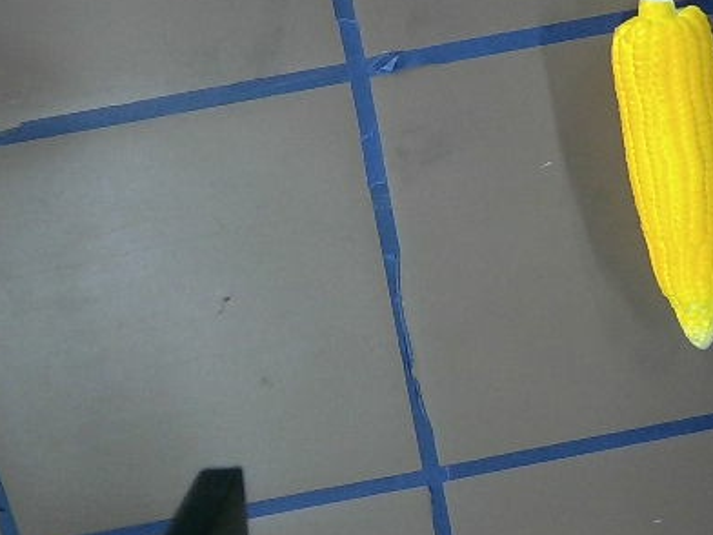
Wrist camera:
Q1. to point at the corn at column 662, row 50 how must the gripper move in left right and up down
A1. Right by 3.7 inches; up by 3.7 inches

Q2. How far ahead of your fingertips is the corn, counting only the way the gripper faces?
A2. 10.1 inches

